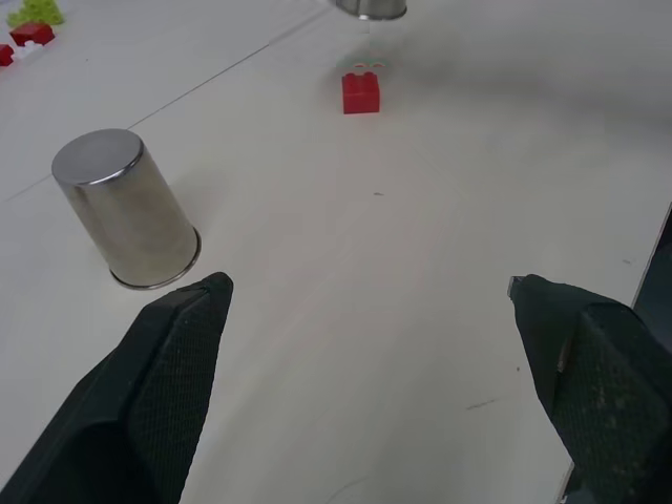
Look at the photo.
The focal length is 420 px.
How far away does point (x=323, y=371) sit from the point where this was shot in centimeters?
20.8
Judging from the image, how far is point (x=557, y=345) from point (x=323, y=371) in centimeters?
14.5
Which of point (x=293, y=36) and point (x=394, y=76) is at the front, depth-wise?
point (x=394, y=76)
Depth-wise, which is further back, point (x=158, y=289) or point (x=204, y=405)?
point (x=158, y=289)
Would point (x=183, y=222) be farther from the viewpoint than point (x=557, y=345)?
Yes
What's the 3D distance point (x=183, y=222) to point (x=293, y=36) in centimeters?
27.8
